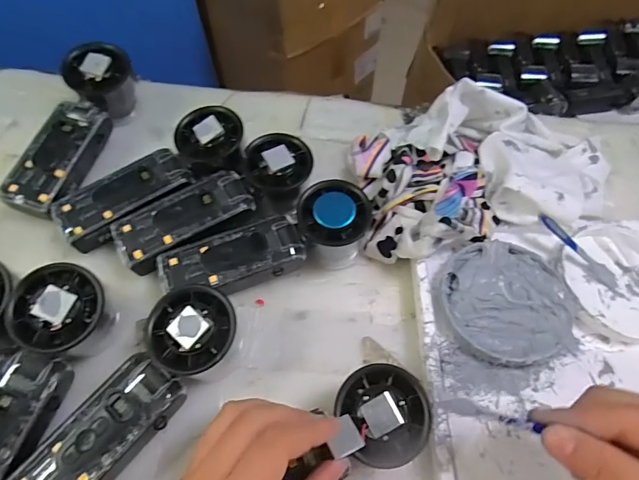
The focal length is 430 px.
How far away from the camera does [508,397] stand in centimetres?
31.3

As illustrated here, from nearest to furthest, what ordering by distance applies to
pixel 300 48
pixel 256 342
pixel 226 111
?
pixel 256 342
pixel 226 111
pixel 300 48

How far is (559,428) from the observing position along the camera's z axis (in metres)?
0.223

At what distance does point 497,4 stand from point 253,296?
943mm

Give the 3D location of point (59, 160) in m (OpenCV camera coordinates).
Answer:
(-0.223, -0.068, 0.377)

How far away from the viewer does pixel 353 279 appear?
1.218 feet

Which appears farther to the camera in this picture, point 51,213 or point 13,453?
point 51,213

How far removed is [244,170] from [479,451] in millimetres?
271

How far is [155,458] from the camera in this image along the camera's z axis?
30.3 cm

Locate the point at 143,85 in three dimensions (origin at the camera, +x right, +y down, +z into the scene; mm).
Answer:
(-186, -163, 461)

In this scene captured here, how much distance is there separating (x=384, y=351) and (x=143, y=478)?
18.9cm

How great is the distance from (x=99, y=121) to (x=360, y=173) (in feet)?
0.788

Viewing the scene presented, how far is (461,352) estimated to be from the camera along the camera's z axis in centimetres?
32.9

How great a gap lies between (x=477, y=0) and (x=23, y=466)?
109.1 centimetres

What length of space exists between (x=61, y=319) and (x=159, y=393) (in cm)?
7.9

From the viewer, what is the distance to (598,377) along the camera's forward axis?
0.321 meters

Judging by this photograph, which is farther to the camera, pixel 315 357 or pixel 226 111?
pixel 226 111

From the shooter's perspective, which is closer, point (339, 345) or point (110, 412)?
point (110, 412)

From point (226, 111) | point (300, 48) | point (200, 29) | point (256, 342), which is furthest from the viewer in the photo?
point (200, 29)

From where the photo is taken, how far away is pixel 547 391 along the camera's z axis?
31.5 centimetres

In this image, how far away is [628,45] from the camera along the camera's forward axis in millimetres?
818

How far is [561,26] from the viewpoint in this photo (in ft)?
3.120

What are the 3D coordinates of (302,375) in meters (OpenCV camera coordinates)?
(-0.013, 0.103, 0.331)
